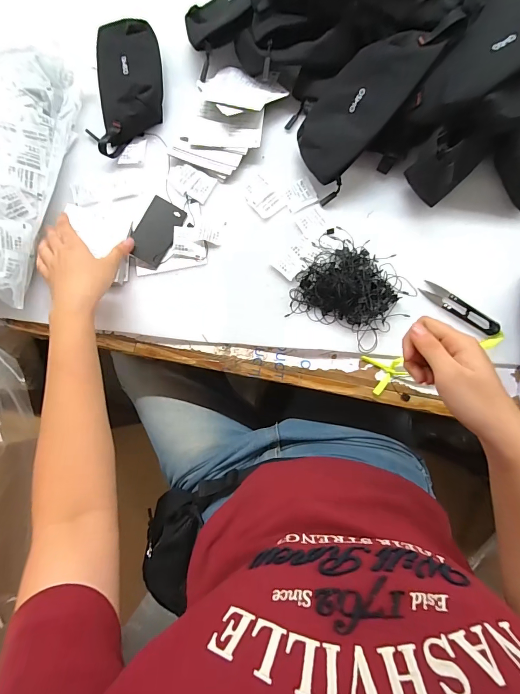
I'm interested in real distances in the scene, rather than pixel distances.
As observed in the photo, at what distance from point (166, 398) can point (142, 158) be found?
1.186 feet

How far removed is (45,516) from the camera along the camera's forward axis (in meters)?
0.30

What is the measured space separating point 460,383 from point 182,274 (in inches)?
14.13

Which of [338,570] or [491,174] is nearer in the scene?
[338,570]

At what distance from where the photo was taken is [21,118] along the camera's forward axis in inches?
18.01

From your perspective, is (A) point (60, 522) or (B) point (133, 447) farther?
(B) point (133, 447)

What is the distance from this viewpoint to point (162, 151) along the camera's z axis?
0.50 metres

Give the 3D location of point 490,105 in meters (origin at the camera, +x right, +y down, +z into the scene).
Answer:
(0.238, -0.249, 0.354)

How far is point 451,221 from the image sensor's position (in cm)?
45.3

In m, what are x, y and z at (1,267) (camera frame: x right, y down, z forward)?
(-0.338, -0.104, 0.448)

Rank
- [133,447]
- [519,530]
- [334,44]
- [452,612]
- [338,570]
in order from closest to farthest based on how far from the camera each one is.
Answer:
[452,612]
[338,570]
[519,530]
[334,44]
[133,447]

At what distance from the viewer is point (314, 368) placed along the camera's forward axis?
17.39 inches

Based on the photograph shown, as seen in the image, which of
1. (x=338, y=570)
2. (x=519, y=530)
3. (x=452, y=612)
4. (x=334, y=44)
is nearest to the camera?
(x=452, y=612)

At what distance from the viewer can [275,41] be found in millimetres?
450

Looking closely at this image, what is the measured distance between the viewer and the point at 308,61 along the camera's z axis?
455 mm

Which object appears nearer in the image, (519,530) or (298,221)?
(519,530)

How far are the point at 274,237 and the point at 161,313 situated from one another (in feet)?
0.61

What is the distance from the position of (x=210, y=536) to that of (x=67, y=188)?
20.03 inches

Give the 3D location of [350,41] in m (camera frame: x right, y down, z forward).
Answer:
(0.115, -0.388, 0.434)

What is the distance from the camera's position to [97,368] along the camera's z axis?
0.38 meters

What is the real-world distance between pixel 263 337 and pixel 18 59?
512 millimetres

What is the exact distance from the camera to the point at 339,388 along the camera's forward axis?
0.44m

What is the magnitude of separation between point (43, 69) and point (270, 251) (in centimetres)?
41.5
